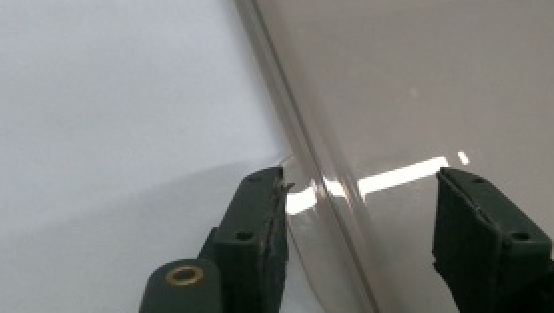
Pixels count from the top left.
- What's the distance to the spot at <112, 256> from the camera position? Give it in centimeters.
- 10.6 cm
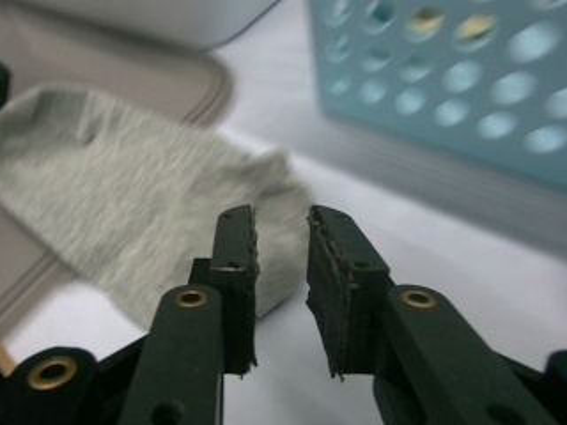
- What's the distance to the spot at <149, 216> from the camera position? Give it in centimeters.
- 14.5 cm
